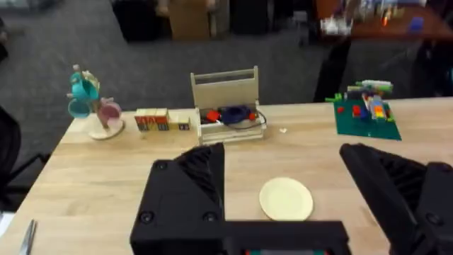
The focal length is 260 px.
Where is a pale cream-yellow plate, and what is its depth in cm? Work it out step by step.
Pixel: (285, 195)
Edges: (259, 198), (312, 198)
Apparent size = 312 - 259 = 53 px
True size: about 11.6 cm
Distance from the camera = focal length * true size / apparent size = 260 * 11.6 / 53 = 56.9 cm
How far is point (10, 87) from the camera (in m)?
2.729
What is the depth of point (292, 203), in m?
0.566
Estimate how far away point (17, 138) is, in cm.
148.5
